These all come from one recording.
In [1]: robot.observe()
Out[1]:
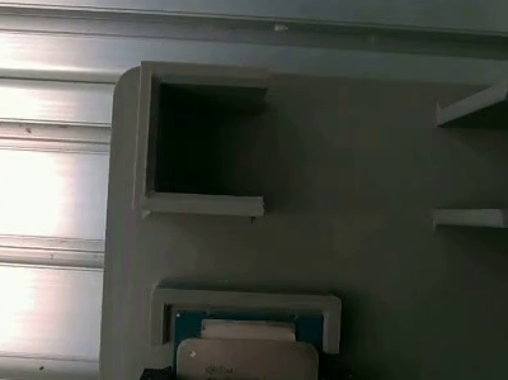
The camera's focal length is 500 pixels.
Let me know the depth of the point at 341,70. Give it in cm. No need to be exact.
17 centimetres
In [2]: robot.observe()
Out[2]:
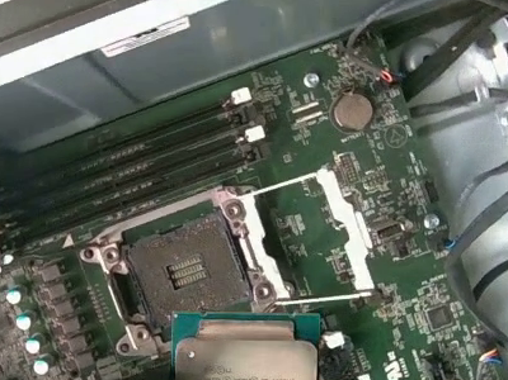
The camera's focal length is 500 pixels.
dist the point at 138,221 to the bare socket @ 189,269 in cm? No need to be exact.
4 centimetres
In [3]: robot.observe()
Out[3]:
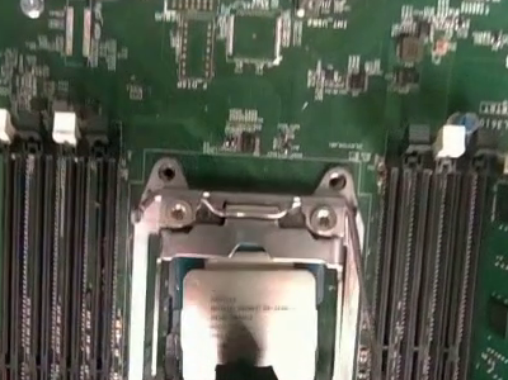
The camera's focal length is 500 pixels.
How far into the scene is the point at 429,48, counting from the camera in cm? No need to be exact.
17 centimetres
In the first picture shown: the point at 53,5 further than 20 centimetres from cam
No
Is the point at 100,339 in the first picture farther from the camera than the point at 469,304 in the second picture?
No
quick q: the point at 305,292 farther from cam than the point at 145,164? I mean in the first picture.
Yes
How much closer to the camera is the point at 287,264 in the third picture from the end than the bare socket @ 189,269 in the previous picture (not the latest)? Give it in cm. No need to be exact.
11 centimetres
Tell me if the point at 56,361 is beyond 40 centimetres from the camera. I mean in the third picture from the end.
No
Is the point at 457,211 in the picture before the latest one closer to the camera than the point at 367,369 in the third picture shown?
No
